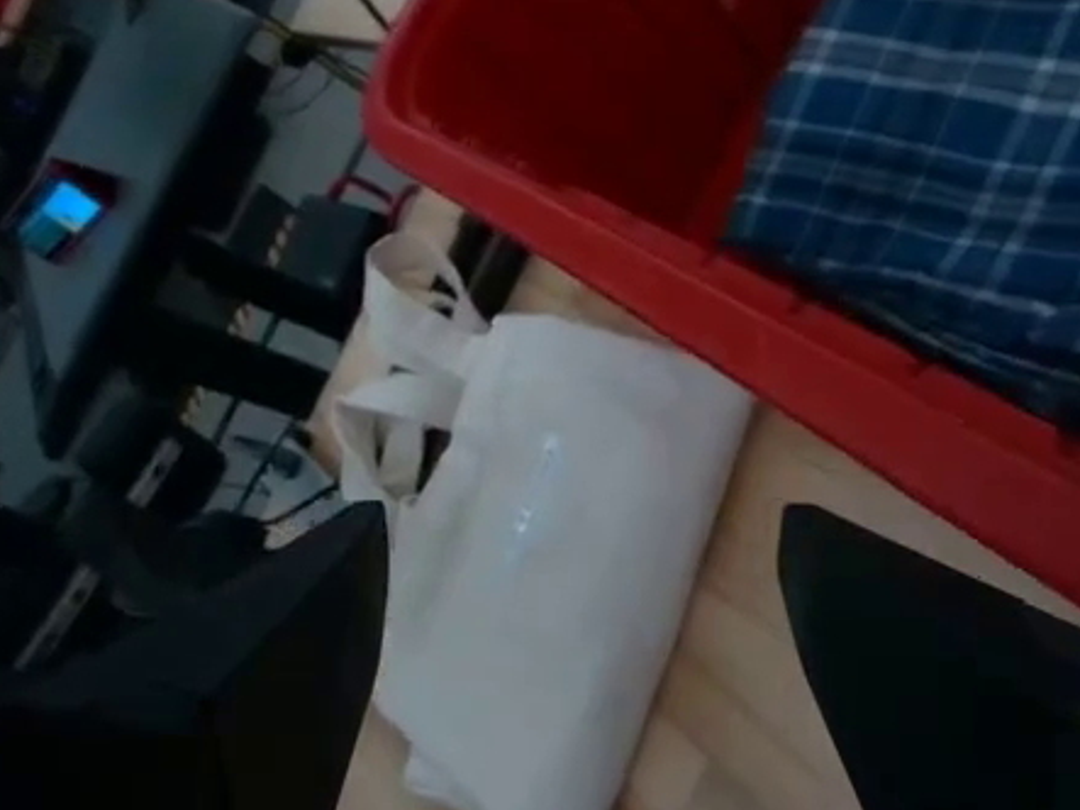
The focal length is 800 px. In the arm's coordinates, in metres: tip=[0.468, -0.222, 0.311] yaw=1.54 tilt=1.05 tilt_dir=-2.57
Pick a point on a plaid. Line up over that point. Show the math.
Plaid: pixel (1015, 181)
Spot straight below the gripper: (1063, 674)
Error right in the image ≈ 0.033 m, ignoring height (the point only appears left of the landing spot because of the viewpoint)
Error up in the image ≈ 0.195 m
Image right, in the arm's axes = (cos(yaw), sin(yaw)) = (cos(1.54), sin(1.54)) = (0.031, 1.000)
Image up, in the arm's axes = (-sin(yaw), cos(yaw)) = (-1.000, 0.031)
Move = error right × image right + error up × image up = 0.033 × (0.031, 1.000) + 0.195 × (-1.000, 0.031) = (-0.194, 0.039) m
Target = tip + move = (0.468, -0.222) + (-0.194, 0.039) = (0.274, -0.183) m
Length of the move = √((-0.194)² + 0.039²) = 0.198 m
Lined up to begin with (within 0.02 m)? 0.198 ≥ 0.02, so no
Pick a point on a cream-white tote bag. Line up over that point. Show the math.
Cream-white tote bag: pixel (549, 530)
Spot straight below the gripper: (1063, 674)
Error right in the image ≈ -0.241 m
Error up in the image ≈ 0.099 m
Image right, in the arm's axes = (cos(yaw), sin(yaw)) = (cos(1.54), sin(1.54)) = (0.031, 1.000)
Image up, in the arm's axes = (-sin(yaw), cos(yaw)) = (-1.000, 0.031)
Move = error right × image right + error up × image up = -0.241 × (0.031, 1.000) + 0.099 × (-1.000, 0.031) = (-0.106, -0.238) m
Target = tip + move = (0.468, -0.222) + (-0.106, -0.238) = (0.362, -0.460) m
Length of the move = √((-0.106)² + (-0.238)²) = 0.261 m
Lined up to begin with (within 0.02 m)? 0.261 ≥ 0.02, so no
